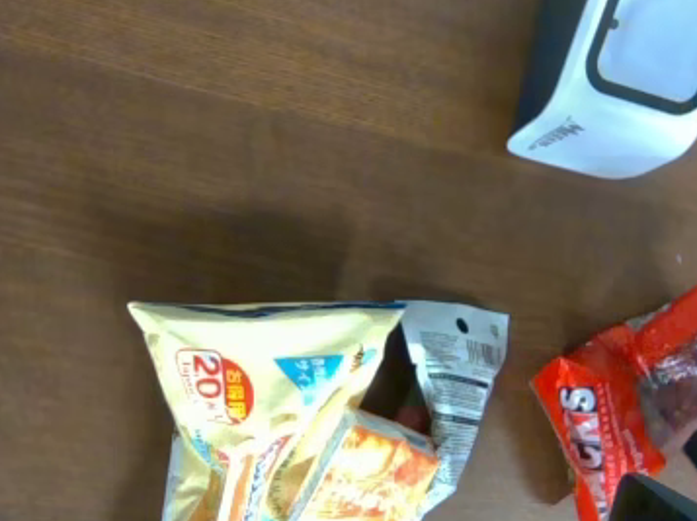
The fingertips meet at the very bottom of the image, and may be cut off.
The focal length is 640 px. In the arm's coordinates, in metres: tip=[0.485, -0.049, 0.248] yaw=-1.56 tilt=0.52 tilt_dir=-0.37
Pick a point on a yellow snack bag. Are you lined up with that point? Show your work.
Yellow snack bag: at (268, 365)
Going straight down, the gripper lands at: (212, 377)
Gap right in the image ≈ 0.025 m
Gap up in the image ≈ 0.004 m
Image right, in the arm's axes = (cos(yaw), sin(yaw)) = (cos(-1.56), sin(-1.56)) = (0.011, -1.000)
Image up, in the arm's axes = (-sin(yaw), cos(yaw)) = (1.000, 0.011)
Move = gap right × image right + gap up × image up = 0.025 × (0.011, -1.000) + 0.004 × (1.000, 0.011) = (0.004, -0.025) m
New position = tip + move = (0.485, -0.049) + (0.004, -0.025) = (0.489, -0.074) m
Length of the move = √(0.004² + (-0.025)²) = 0.025 m
Lined up (within 0.02 m)? 0.025 ≥ 0.02, so no
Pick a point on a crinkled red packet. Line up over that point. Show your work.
Crinkled red packet: at (655, 383)
Going straight down, the gripper lands at: (212, 377)
Gap right in the image ≈ 0.244 m
Gap up in the image ≈ -0.009 m
Image right, in the arm's axes = (cos(yaw), sin(yaw)) = (cos(-1.56), sin(-1.56)) = (0.011, -1.000)
Image up, in the arm's axes = (-sin(yaw), cos(yaw)) = (1.000, 0.011)
Move = gap right × image right + gap up × image up = 0.244 × (0.011, -1.000) + (-0.009) × (1.000, 0.011) = (-0.006, -0.244) m
New position = tip + move = (0.485, -0.049) + (-0.006, -0.244) = (0.479, -0.293) m
Length of the move = √((-0.006)² + (-0.244)²) = 0.244 m
Lined up to begin with (within 0.02 m)? 0.244 ≥ 0.02, so no
